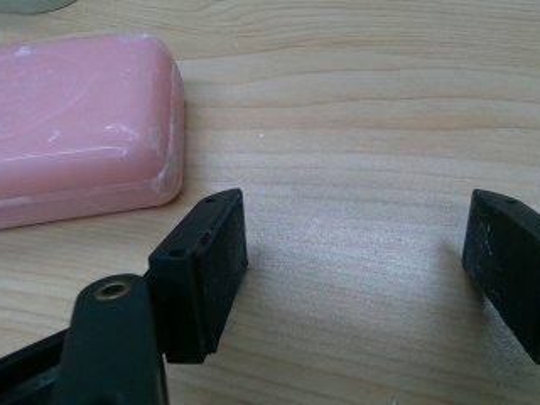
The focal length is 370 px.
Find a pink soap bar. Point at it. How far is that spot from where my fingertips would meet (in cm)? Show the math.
Where the fingertips would meet: at (354, 223), depth ≈ 11.2 cm
Pink soap bar: at (76, 100), depth ≈ 10.0 cm
Ahead = object depth − fingertip depth = 10.0 − 11.2 = -1.2 cm
Right of the fingertips ≈ -7.7 cm
Down from the fingertips ≈ -3.5 cm
Total distance = √(ahead² + right² + down²) = √((-1.2)² + (-7.7)² + (-3.5)²) = 8.5 cm
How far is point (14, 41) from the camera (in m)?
0.154
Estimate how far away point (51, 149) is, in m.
0.094
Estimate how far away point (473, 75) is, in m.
0.145
